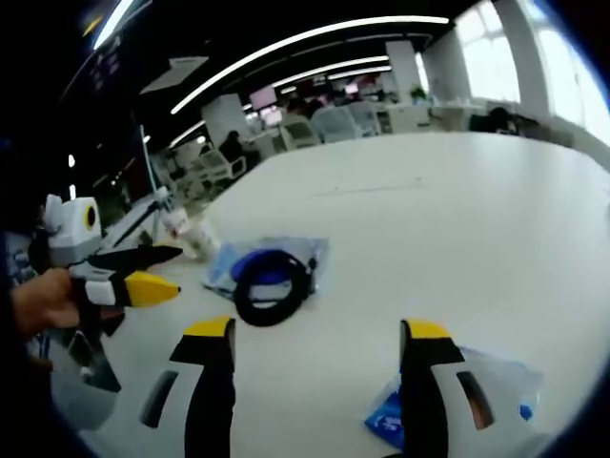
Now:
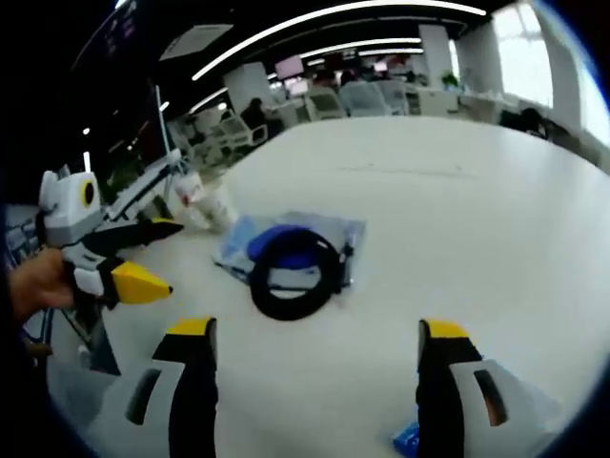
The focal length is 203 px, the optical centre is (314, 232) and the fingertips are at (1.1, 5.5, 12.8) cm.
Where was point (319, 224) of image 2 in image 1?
[289, 245]
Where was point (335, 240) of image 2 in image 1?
[303, 257]
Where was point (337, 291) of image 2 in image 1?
[305, 297]
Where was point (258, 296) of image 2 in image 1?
[242, 309]
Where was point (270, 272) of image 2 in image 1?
[250, 288]
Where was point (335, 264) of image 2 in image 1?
[303, 277]
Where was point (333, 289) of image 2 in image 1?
[302, 297]
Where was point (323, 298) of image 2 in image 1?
[295, 304]
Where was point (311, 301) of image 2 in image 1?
[284, 308]
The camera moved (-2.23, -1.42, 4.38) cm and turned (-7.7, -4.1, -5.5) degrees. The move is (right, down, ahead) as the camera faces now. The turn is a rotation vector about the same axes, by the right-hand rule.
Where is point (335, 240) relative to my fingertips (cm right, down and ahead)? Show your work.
In image 1: (303, 257)
Lens distortion: too large to triangulate
Estimated depth ≈ 25.3 cm
Right of the camera = (x - centre x) × depth / focal length = (335 - 314) × 25.3 / 203 = 2.6 cm
Down from the camera = (y - centre y) × depth / focal length = (240 - 232) × 25.3 / 203 = 1.0 cm
Offset = (right, down, depth) - fingertips = (2.6, 1.0, 25.3) - (1.1, 5.5, 12.8) = (1.5, -4.5, 12.5) cm
Is that point where the fingertips would close? no
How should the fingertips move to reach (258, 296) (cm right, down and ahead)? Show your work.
In image 1: (242, 309)
Lens distortion: too large to triangulate
Estimated depth ≈ 21.9 cm
Right of the camera ≈ -6.4 cm
Down from the camera ≈ 7.3 cm
Offset = (right, down, depth) - fingertips = (-6.4, 7.3, 21.9) - (1.1, 5.5, 12.8) = (-7.5, 1.8, 9.1) cm
Is that point where the fingertips would close? no
